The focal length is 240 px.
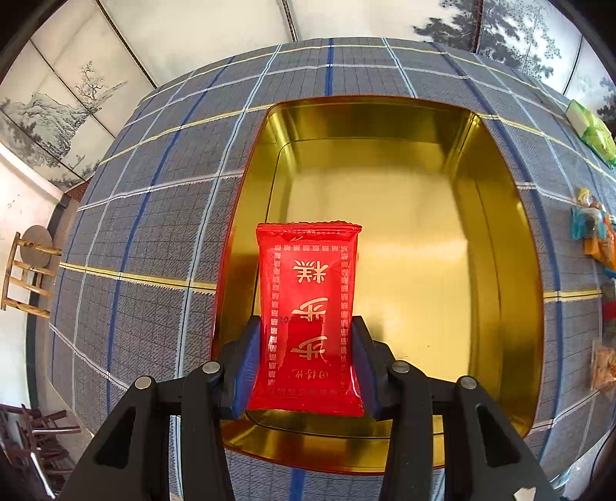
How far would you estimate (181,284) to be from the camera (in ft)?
0.572

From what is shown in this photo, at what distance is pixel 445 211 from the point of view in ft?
0.513

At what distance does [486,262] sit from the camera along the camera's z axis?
137mm

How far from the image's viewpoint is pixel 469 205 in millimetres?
154

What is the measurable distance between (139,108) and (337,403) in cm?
65.7

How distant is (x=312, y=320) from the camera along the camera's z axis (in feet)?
0.342

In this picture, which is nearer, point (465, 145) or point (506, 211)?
point (506, 211)

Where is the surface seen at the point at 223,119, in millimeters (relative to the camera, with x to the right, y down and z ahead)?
(-103, -178, 244)

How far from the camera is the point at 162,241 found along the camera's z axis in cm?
19.2

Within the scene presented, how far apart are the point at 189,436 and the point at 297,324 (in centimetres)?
6.8

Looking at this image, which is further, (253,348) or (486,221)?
(486,221)

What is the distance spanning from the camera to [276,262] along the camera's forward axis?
10.9 centimetres

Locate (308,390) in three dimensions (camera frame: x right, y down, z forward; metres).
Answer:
(0.001, 0.059, 0.098)

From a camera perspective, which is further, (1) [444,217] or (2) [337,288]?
(1) [444,217]

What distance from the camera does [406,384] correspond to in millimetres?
66

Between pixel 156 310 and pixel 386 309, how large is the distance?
0.598ft

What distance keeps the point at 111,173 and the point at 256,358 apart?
1.331ft
